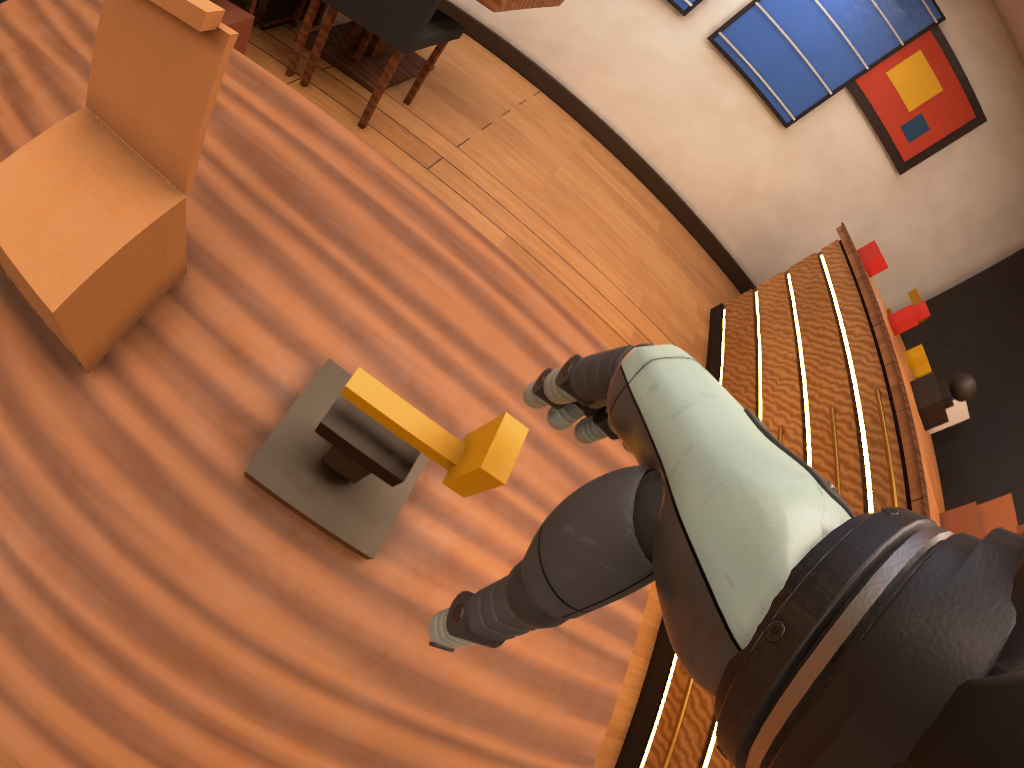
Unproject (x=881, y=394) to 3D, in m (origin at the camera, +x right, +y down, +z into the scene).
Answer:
(1.356, 0.039, 1.273)

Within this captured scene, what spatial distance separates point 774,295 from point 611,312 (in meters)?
1.053

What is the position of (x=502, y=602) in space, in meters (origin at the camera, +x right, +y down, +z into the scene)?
(-0.003, 0.063, 0.121)

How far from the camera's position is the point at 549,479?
517mm

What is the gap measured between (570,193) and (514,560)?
2223mm

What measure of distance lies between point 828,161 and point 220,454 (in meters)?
3.394

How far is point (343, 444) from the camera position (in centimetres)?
29.3

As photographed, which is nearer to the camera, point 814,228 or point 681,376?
point 681,376

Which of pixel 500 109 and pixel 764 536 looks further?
pixel 500 109

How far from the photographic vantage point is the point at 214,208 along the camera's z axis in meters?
0.391

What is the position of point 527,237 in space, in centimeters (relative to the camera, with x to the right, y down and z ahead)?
(6.8, -64.6, 192.4)

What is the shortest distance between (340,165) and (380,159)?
64 millimetres

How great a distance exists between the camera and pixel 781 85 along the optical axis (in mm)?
1995

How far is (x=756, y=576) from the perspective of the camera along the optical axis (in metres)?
0.062

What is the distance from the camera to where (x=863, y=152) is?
81.02 inches

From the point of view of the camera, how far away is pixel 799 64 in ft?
6.040

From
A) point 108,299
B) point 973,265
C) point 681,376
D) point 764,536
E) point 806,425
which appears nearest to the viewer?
point 764,536

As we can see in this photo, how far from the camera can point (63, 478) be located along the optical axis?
0.233m

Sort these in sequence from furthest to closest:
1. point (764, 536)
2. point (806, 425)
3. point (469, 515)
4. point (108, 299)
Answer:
point (806, 425)
point (469, 515)
point (108, 299)
point (764, 536)

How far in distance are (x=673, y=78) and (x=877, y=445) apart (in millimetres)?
2438

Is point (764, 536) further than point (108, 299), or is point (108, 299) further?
point (108, 299)

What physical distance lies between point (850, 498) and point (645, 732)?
1.086 m

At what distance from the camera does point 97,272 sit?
21.8 cm
